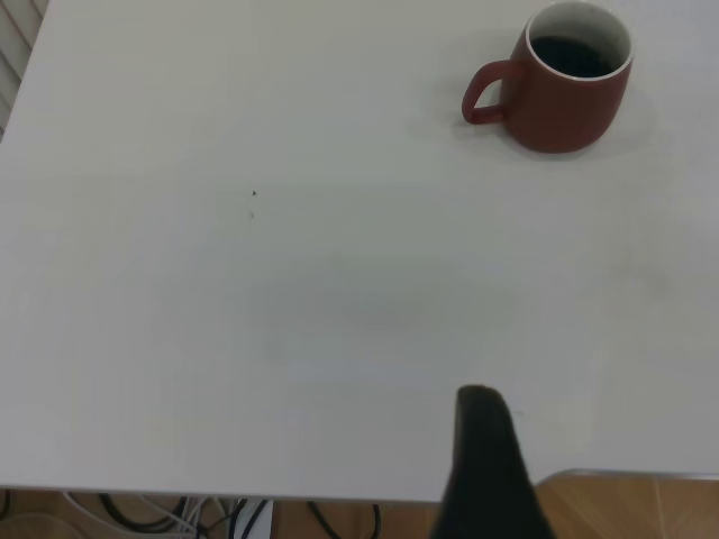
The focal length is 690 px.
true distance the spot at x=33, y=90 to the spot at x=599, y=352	516 mm
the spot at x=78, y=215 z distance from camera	549 mm
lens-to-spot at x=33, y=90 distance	604 mm
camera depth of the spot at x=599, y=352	491 mm
